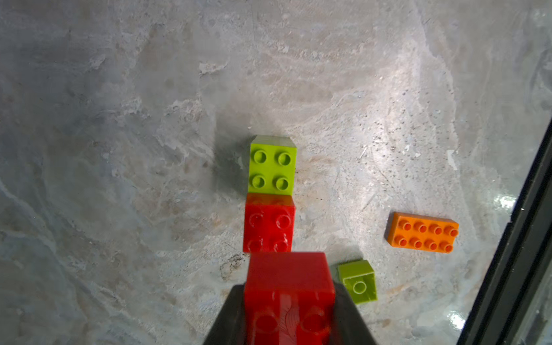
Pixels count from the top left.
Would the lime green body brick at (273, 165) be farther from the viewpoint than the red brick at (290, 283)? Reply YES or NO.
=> YES
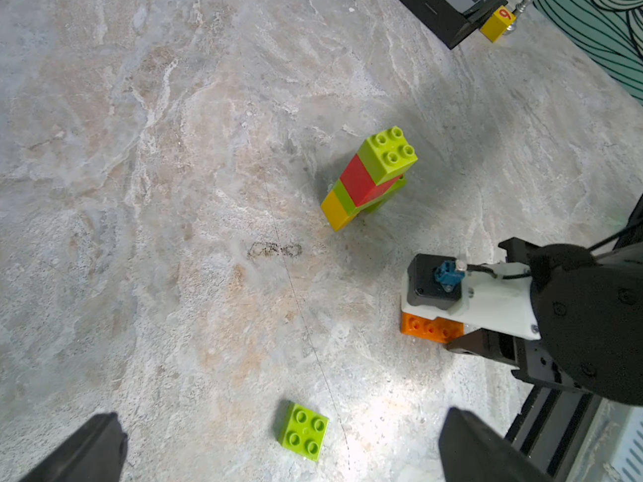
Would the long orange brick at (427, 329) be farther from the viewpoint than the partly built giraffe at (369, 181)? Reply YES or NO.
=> YES
